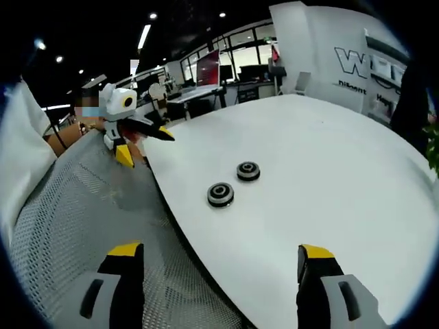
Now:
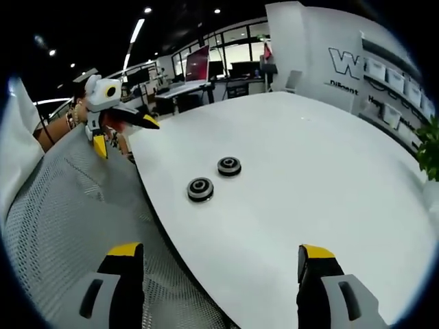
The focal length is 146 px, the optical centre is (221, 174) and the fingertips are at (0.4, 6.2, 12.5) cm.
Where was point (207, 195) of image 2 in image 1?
[227, 201]
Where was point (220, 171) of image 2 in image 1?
[239, 176]
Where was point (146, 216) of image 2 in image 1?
[165, 222]
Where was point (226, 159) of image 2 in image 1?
[244, 164]
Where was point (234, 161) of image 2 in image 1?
[253, 166]
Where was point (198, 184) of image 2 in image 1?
[218, 190]
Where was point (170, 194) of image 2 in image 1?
[190, 200]
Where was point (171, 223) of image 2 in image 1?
[192, 229]
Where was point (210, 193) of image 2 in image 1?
[230, 198]
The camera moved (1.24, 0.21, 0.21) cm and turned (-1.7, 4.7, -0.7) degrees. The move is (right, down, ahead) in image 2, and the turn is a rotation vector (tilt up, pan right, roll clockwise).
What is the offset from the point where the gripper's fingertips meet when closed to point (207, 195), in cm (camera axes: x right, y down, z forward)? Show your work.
Match in image 1: (227, 201)
Lens distortion: small
With the camera's turn undone = (227, 201) rotated by (1.7, -4.7, 0.7) degrees = (215, 197)
Parallax in x = 215 - 207 = 8 px, too small to triangulate
Depth by eye ~ 21.9 cm
Right of the camera = (x - centre x) * depth / focal length = (207 - 221) * 21.9 / 146 = -2.1 cm
Down from the camera = (y - centre y) * depth / focal length = (195 - 174) * 21.9 / 146 = 3.1 cm
Offset = (right, down, depth) - fingertips = (-2.1, 3.1, 21.9) - (0.4, 6.2, 12.5) = (-2.5, -3.1, 9.4) cm
Between the fingers? no
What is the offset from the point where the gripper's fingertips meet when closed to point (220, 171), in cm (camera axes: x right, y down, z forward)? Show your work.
Match in image 1: (239, 176)
Lens distortion: small
With the camera's turn undone = (239, 176) rotated by (1.7, -4.7, 0.7) degrees = (227, 172)
Parallax in x = 227 - 220 = 7 px, too small to triangulate
Depth by eye ~ 26.3 cm
Right of the camera = (x - centre x) * depth / focal length = (220 - 221) * 26.3 / 146 = -0.2 cm
Down from the camera = (y - centre y) * depth / focal length = (171 - 174) * 26.3 / 146 = -0.5 cm
Offset = (right, down, depth) - fingertips = (-0.2, -0.5, 26.3) - (0.4, 6.2, 12.5) = (-0.6, -6.7, 13.8) cm
Between the fingers? no
